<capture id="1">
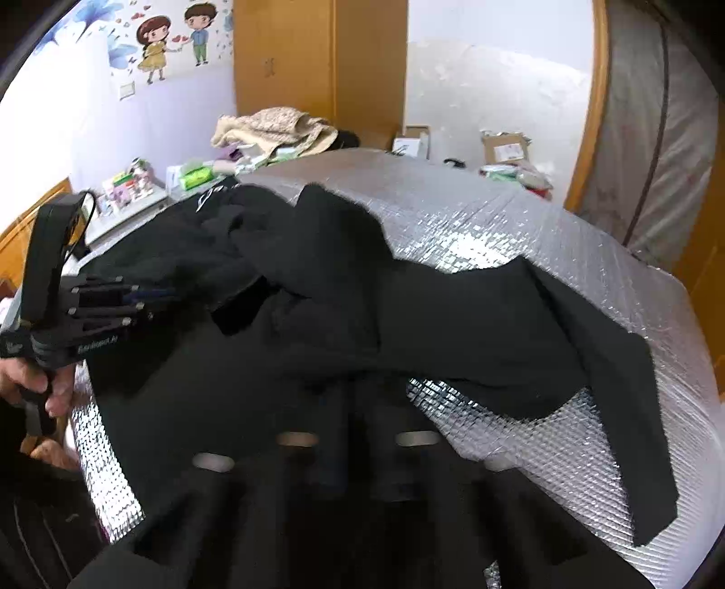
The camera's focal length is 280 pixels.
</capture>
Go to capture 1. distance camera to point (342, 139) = 850 millimetres
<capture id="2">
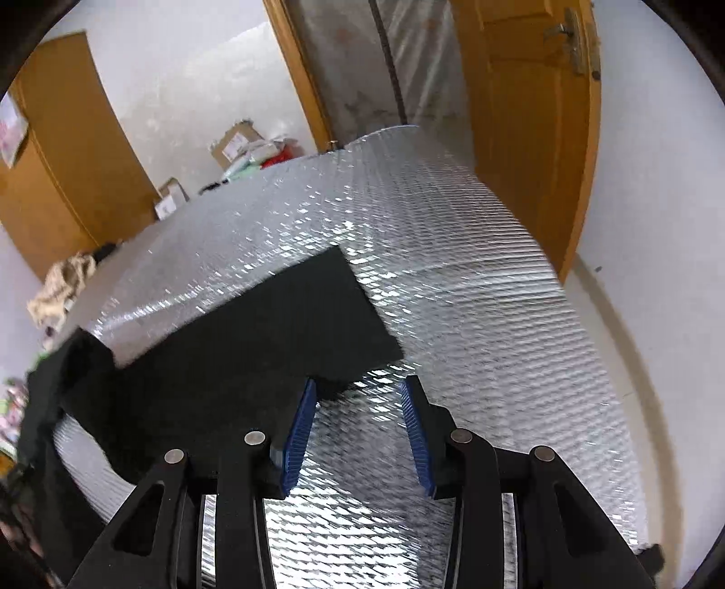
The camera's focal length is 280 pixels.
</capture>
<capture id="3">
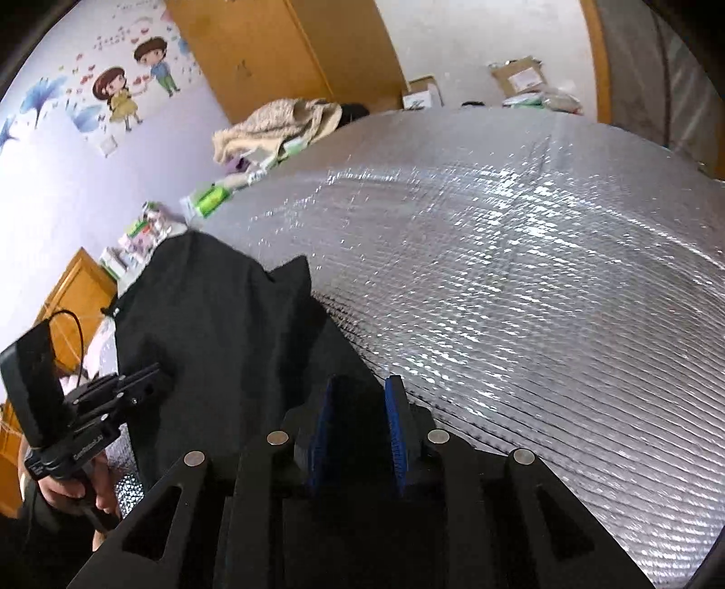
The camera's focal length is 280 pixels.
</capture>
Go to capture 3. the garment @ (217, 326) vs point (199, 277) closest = the garment @ (217, 326)
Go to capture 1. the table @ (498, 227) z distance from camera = 324 millimetres
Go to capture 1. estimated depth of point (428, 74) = 1019 millimetres
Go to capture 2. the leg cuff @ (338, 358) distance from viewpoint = 176 millimetres
